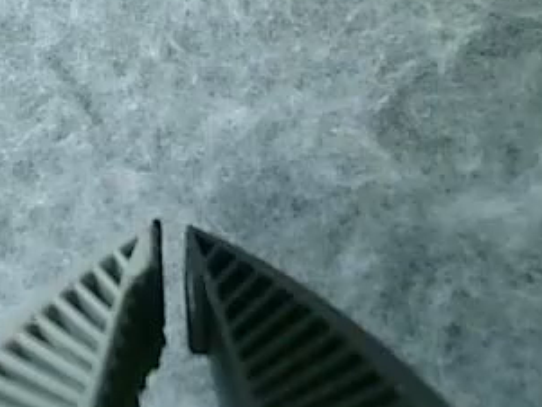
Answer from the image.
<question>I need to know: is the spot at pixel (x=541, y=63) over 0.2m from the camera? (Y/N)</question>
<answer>N</answer>
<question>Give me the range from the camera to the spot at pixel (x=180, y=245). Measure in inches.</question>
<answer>roughly 6.5in</answer>
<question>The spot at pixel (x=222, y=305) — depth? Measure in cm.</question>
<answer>roughly 10.9cm</answer>
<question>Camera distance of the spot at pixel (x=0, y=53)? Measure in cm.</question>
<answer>roughly 18.0cm</answer>
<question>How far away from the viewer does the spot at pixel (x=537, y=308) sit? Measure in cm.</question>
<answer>roughly 15.6cm</answer>
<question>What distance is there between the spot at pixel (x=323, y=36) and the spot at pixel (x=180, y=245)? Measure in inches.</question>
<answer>roughly 2.1in</answer>
